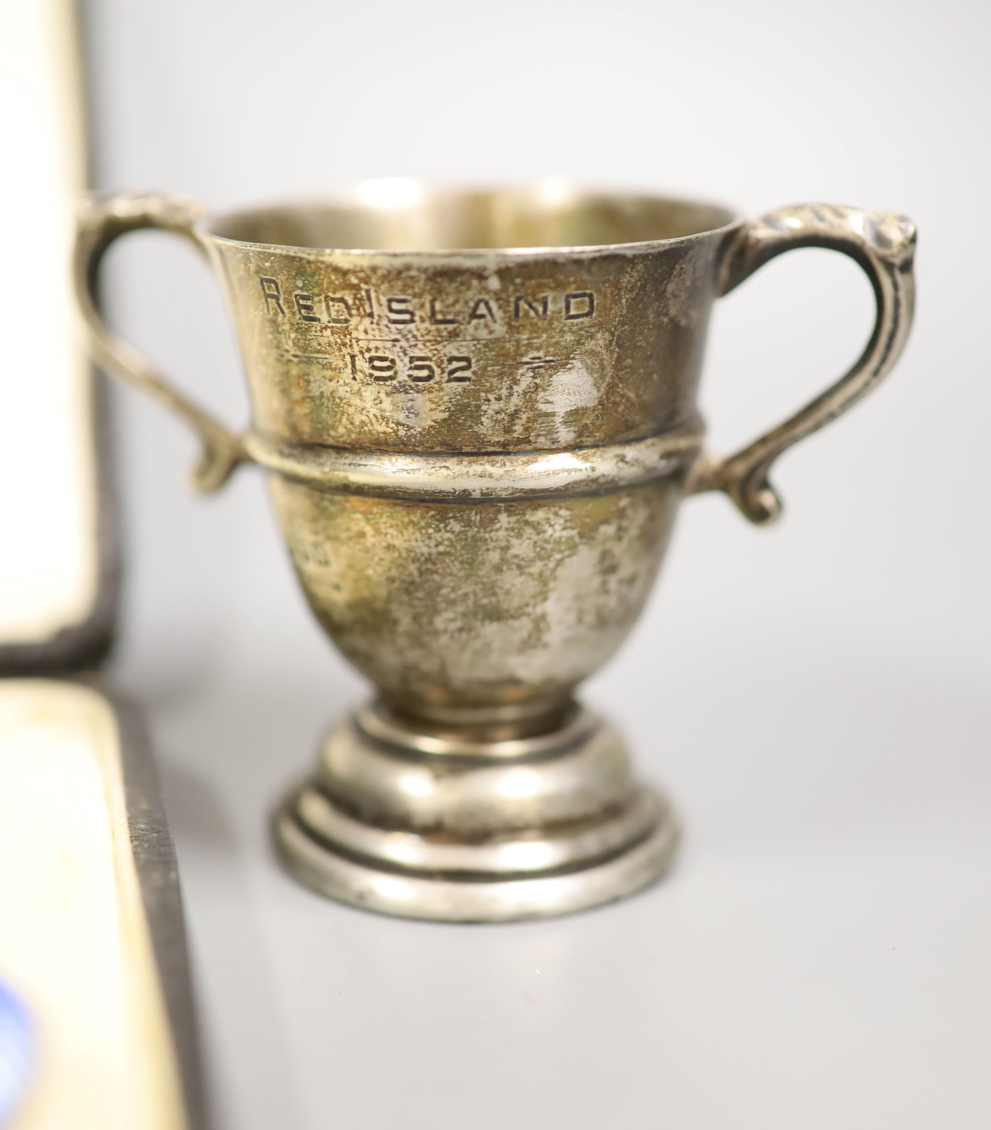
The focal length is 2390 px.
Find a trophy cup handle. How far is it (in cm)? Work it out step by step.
Position in the image: (875, 361)
Edge pixels: (744, 512), (863, 211)
Size in the image = √((863 − 744)² + (512 − 211)²) = 324 px
Actual size ≈ 2.8 cm
Depth = focal length × actual size ÷ size in the image = 2390 × 2.8 ÷ 324 = 20.7 cm
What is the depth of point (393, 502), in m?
0.204
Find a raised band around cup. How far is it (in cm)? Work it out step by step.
Position in the image: (481, 467)
Edge pixels: (251, 457), (694, 457)
Size in the image = 694 − 251 = 443 px
Actual size ≈ 3.8 cm
Depth = focal length × actual size ÷ size in the image = 2390 × 3.8 ÷ 443 = 20.5 cm
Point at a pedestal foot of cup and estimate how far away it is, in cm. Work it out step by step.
Position in the image: (475, 826)
Edge pixels: (272, 829), (675, 826)
Size in the image = √((675 − 272)² + (829 − 826)²) = 403 px
Actual size ≈ 3.7 cm
Depth = focal length × actual size ÷ size in the image = 2390 × 3.7 ÷ 403 = 21.9 cm
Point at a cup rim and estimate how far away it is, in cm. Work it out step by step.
Position in the image: (422, 191)
Edge pixels: (197, 227), (738, 214)
Size in the image = √((738 − 197)² + (227 − 214)²) = 541 px
Actual size ≈ 5.3 cm
Depth = focal length × actual size ÷ size in the image = 2390 × 5.3 ÷ 541 = 23.4 cm
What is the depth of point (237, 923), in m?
0.212
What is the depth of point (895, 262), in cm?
20.4
